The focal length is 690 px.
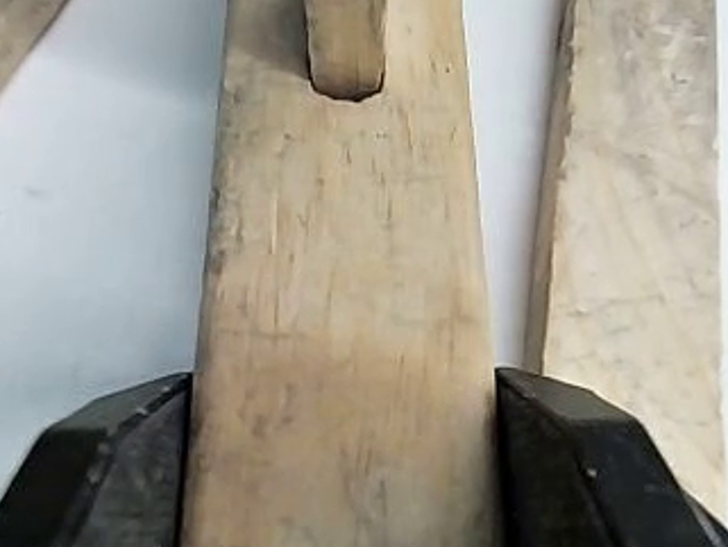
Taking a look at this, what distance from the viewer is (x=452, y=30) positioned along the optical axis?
12.6 centimetres

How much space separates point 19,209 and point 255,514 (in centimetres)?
7.1

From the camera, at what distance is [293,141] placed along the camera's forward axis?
108 millimetres

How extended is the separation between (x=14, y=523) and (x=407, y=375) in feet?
0.16

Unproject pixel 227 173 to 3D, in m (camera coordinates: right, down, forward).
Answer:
(-0.021, -0.015, 0.106)

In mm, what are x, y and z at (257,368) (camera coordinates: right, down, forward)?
(-14, 12, 88)

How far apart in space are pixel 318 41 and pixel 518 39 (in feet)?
0.17

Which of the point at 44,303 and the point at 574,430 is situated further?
the point at 44,303

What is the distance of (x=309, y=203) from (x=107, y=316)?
0.04 meters

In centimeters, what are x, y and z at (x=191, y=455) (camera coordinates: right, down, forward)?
(-2.1, 2.2, 8.2)

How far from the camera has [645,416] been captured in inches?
3.93

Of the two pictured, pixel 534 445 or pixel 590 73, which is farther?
pixel 590 73

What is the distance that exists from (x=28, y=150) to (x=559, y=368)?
0.10 meters

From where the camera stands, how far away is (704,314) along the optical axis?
0.359 ft

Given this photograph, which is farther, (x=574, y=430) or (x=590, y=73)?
(x=590, y=73)

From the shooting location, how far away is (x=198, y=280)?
11.0 cm

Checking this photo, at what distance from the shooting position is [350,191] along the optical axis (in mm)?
104

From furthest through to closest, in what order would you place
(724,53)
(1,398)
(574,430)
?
(724,53)
(1,398)
(574,430)

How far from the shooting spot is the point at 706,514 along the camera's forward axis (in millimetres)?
61

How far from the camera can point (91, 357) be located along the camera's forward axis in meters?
0.10

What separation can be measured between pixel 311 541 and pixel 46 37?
112 millimetres

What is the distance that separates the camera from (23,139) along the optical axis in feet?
0.41

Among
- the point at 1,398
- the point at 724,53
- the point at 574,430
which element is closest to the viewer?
the point at 574,430
